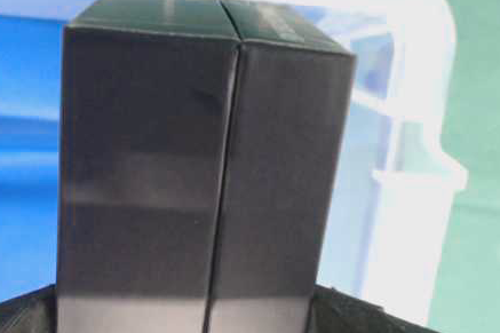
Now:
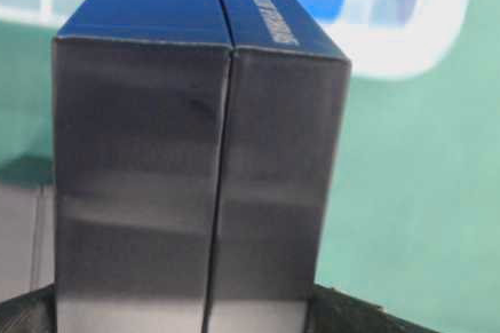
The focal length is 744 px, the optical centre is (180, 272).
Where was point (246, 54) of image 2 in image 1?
moved
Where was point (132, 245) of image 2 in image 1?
moved
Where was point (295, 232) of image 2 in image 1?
moved
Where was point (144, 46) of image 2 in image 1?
moved
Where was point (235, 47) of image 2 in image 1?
moved
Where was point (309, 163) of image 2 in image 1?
moved
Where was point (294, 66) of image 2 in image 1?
moved
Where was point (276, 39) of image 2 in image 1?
moved
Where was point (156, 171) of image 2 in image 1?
moved
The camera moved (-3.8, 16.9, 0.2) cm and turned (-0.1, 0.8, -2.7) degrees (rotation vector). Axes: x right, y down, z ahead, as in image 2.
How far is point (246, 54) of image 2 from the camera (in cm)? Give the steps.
Same point in image 1: it moved, so can't triangulate
Estimated depth ≈ 11.4 cm
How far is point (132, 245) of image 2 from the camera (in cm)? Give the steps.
Same point in image 1: it moved, so can't triangulate
Estimated depth ≈ 12.8 cm
